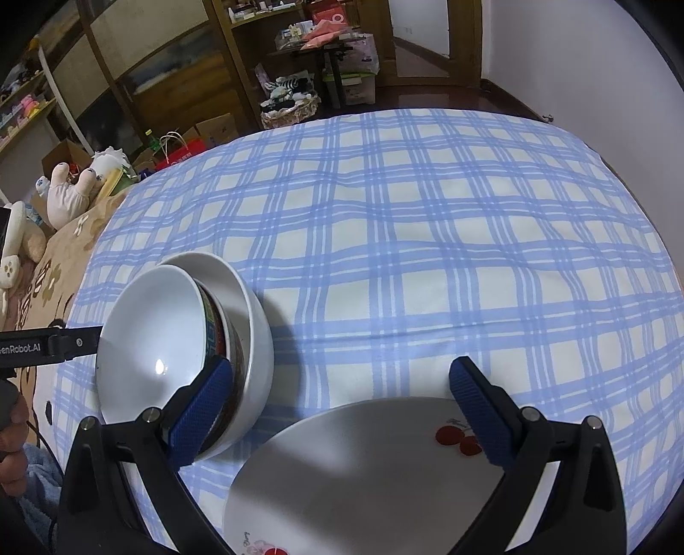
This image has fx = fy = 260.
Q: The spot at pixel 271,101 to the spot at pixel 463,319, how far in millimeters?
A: 1276 mm
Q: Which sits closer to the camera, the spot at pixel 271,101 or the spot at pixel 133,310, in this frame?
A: The spot at pixel 133,310
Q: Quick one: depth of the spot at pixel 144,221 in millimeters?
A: 306 mm
